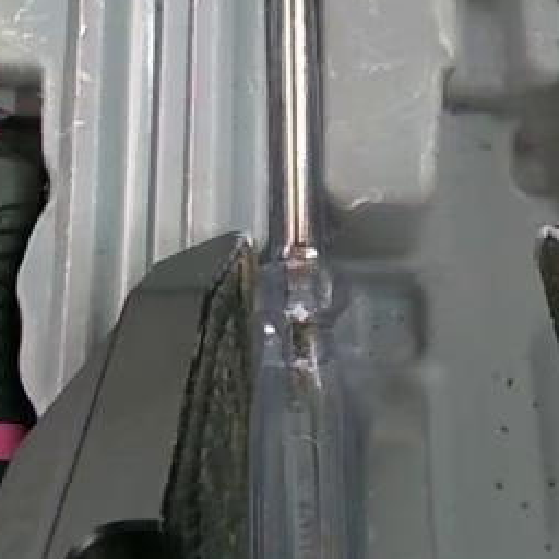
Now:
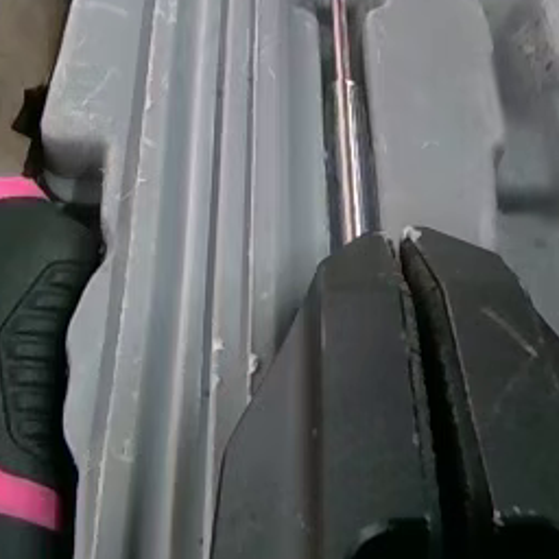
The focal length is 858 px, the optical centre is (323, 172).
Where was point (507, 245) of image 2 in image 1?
[451, 150]
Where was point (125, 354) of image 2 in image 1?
[71, 314]
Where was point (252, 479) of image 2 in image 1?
on the gripper
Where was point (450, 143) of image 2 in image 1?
[400, 63]
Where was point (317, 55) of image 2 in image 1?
out of view
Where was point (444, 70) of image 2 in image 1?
out of view
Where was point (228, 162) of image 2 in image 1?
[166, 100]
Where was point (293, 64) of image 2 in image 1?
out of view
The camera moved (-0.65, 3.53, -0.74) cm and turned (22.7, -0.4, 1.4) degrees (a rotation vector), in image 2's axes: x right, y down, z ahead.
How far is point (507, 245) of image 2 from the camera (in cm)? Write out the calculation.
Match in image 1: (451, 150)
Lens distortion: small
Without the rotation = (451, 150) rotated by (-22.7, 0.4, -1.4) degrees = (470, 502)
Shift in y = 502 - 245 = 257 px
Pixels from centre = 502 - 172 = 330 px
Depth = (focal length × move down - pixels from centre × move ahead) / shift = (858 × 3.53 - 330 × (-0.74)) / 257 = (3028.74 - (-244.2)) / 257 = 3272.94 / 257 = 12.7 cm
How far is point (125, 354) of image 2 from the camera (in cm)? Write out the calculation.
Match in image 1: (71, 314)
Lens distortion: small
Without the rotation = (71, 314) rotated by (-22.7, 0.4, -1.4) degrees = (45, 717)
Shift in y = 717 - 354 = 363 px
Pixels from centre = 717 - 172 = 545 px
Depth = (focal length × move down - pixels from centre × move ahead) / shift = (858 × 3.53 - 545 × (-0.74)) / 363 = (3028.74 - (-403.3)) / 363 = 3432.04 / 363 = 9.5 cm
